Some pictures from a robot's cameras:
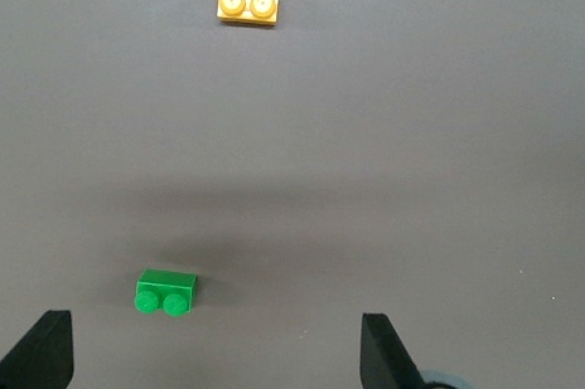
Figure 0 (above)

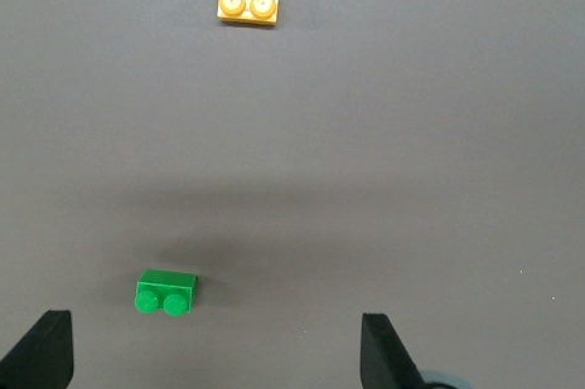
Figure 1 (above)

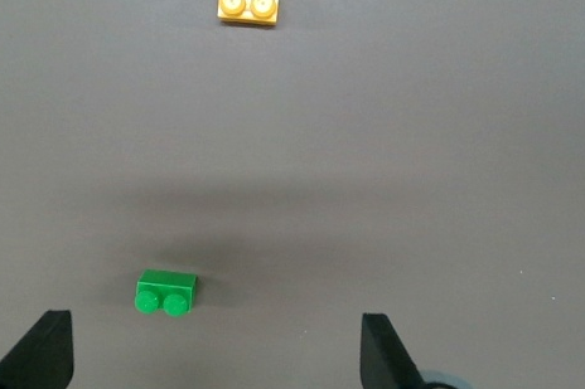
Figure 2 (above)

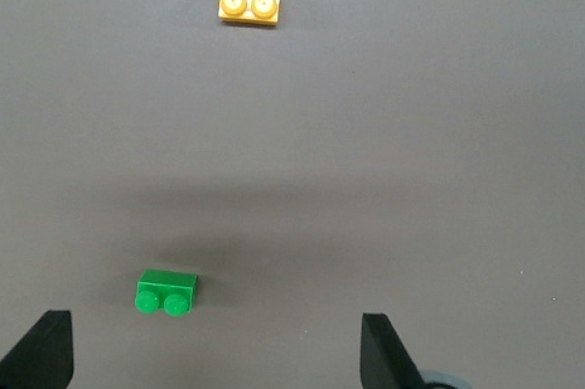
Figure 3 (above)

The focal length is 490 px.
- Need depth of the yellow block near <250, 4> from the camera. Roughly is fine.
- Close to 498mm.
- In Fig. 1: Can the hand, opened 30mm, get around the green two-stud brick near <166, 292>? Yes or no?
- No
